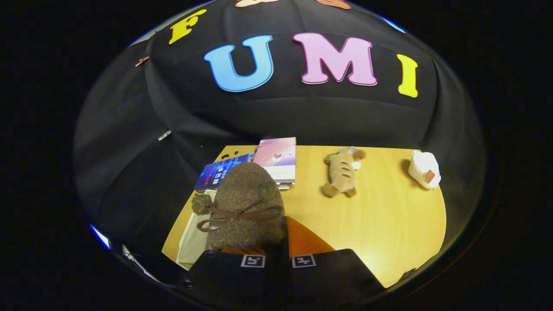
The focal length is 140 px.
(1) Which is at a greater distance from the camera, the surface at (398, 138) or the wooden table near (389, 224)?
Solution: The surface at (398, 138) is further away.
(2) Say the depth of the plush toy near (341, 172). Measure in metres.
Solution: It's about 0.446 metres away.
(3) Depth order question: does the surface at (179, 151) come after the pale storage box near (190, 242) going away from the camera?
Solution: yep
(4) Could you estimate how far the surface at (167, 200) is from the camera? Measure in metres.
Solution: About 0.696 metres from the camera.
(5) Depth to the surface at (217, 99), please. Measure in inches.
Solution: Looks like 25.0 inches.
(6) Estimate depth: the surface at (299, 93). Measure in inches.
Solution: About 22.3 inches from the camera.
